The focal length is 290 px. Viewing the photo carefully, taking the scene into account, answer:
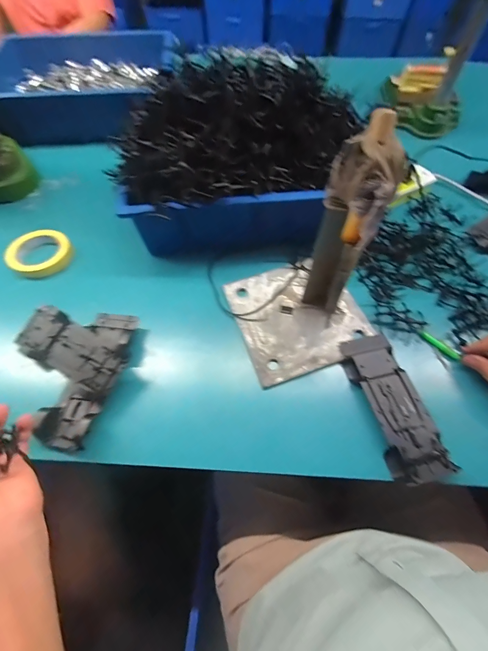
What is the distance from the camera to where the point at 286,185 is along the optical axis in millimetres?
483

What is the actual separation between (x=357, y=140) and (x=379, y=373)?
0.29 m

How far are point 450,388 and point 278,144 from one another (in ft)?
1.51

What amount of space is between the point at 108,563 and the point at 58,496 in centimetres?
19.7

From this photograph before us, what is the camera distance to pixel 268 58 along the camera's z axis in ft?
1.50

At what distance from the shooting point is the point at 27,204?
2.057 ft

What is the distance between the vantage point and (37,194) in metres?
0.64

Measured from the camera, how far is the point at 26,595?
0.24 metres

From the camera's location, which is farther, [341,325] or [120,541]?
[120,541]

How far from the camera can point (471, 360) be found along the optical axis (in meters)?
0.42

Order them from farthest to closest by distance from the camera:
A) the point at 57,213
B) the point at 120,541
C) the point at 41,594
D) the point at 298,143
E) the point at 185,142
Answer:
the point at 120,541 > the point at 57,213 > the point at 298,143 > the point at 185,142 > the point at 41,594

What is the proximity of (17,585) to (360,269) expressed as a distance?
57.0 cm

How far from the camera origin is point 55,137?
732 mm

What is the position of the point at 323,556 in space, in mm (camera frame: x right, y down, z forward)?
(106, 308, 393)

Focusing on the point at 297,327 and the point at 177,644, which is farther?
the point at 177,644

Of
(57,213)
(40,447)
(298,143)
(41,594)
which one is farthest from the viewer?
(57,213)

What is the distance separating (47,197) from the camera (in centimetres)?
63.5

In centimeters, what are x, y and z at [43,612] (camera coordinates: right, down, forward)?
(-16.7, 23.8, 24.4)

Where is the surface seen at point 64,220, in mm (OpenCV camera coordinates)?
(-370, -216, 608)

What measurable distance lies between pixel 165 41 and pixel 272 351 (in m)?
0.87

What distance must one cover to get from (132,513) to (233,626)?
406 mm

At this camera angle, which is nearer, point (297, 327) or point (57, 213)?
point (297, 327)

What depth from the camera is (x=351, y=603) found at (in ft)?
0.90
